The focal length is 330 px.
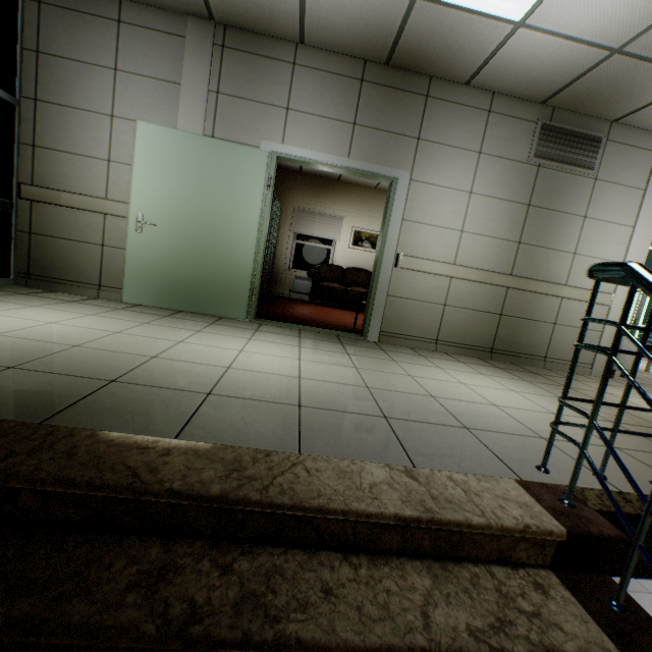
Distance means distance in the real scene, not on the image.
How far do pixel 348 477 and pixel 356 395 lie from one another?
93 cm

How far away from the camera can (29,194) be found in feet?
12.3

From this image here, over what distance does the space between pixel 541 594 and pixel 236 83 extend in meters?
4.91

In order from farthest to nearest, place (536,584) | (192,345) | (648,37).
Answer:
1. (648,37)
2. (192,345)
3. (536,584)

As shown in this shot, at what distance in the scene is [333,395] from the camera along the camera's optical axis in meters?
2.09

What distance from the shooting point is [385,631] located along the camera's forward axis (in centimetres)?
88

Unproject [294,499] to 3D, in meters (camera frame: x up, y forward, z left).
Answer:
(-0.57, 1.07, 0.10)

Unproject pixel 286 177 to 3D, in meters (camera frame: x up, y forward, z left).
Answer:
(3.94, 8.67, 1.04)

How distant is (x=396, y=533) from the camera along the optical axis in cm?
113

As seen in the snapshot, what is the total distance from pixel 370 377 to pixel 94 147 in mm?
4079

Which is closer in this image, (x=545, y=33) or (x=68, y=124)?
(x=545, y=33)

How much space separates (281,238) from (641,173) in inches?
279

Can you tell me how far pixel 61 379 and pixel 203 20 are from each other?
417cm

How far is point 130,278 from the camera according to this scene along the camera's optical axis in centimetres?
382

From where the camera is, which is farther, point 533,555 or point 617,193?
point 617,193

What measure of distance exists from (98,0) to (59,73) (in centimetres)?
88

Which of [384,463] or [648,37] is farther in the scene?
[648,37]

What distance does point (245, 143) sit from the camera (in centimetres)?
389

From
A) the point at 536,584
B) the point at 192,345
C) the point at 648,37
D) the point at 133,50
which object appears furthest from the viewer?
the point at 133,50

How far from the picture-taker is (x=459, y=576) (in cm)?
110

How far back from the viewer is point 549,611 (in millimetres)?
1025

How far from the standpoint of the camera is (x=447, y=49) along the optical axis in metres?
3.44

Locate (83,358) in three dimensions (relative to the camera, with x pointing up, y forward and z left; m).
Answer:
(-0.20, 1.98, 1.48)
